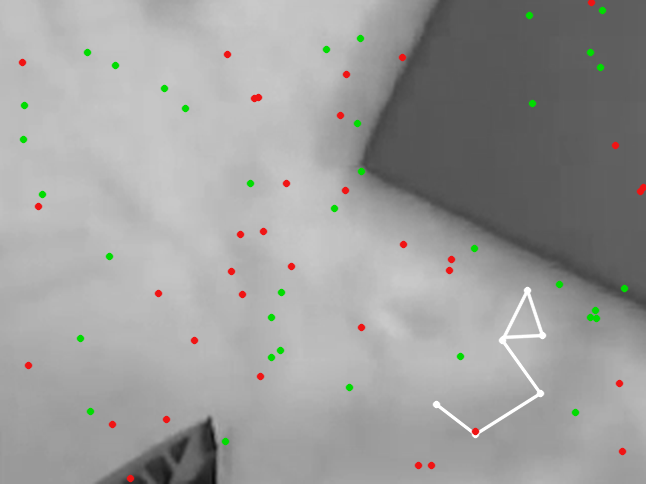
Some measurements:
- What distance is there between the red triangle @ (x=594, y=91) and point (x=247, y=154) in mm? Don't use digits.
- forty-six millimetres
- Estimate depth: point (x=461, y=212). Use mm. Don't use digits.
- one hundred twenty-one millimetres
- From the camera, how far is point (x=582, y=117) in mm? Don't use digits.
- one hundred twenty millimetres
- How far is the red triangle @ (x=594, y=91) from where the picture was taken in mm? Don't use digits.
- one hundred twenty millimetres
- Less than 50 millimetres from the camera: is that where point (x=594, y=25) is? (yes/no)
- no
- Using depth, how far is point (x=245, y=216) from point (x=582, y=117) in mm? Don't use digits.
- forty-seven millimetres
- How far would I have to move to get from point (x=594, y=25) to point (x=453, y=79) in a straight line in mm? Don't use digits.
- eighteen millimetres
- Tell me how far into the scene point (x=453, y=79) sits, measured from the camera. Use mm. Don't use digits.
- one hundred nineteen millimetres
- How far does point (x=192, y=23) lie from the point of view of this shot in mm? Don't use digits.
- one hundred twenty-six millimetres
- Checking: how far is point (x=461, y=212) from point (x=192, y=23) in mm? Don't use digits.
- forty-five millimetres
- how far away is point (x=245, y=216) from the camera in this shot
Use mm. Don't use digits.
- one hundred thirty millimetres
